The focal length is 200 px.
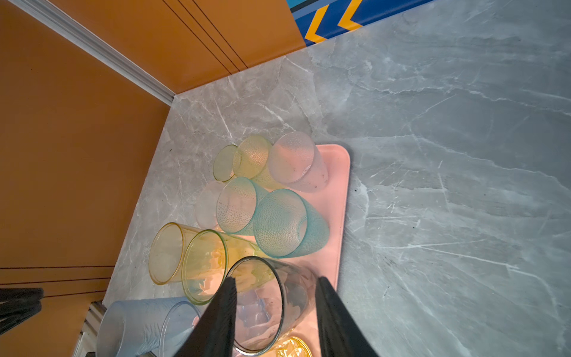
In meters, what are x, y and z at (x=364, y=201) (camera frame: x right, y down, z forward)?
(0.135, 0.040, 0.317)

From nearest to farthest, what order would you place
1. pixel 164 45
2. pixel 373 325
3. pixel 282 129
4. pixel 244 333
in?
pixel 244 333
pixel 373 325
pixel 282 129
pixel 164 45

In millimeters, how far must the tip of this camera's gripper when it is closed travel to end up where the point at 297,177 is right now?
186

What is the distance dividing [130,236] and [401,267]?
0.748m

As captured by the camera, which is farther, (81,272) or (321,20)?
(81,272)

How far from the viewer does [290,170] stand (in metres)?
0.284

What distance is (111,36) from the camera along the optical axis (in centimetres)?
61.8

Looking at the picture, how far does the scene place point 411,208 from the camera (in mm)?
283

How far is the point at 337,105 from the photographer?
39.7 centimetres

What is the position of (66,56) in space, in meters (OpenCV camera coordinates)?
(-0.632, -0.324, 0.593)

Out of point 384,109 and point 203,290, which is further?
point 384,109

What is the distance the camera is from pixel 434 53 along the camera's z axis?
33.3 centimetres

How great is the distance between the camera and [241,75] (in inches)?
23.78

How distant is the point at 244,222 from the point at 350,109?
276mm

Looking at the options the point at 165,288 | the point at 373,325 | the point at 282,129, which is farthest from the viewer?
the point at 165,288

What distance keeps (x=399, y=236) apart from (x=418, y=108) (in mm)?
191

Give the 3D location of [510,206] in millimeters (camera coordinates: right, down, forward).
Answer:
(270, 35, 233)

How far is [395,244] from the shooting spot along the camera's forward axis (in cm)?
27.9

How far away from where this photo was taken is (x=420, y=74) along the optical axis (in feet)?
1.096

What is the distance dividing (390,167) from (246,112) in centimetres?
37.2

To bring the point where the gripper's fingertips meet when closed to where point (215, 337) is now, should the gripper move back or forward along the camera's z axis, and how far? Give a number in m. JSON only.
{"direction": "back", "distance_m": 0.030}

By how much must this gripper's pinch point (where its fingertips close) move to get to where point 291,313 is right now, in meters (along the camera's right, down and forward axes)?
(0.012, 0.080, 0.107)

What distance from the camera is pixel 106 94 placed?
0.667 meters

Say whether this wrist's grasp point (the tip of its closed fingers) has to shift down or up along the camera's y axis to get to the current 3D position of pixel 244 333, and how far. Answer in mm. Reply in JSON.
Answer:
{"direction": "down", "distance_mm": 111}

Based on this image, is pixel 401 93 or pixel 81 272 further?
pixel 81 272

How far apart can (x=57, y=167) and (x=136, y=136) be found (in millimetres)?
229

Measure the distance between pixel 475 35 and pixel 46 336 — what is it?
3.847 feet
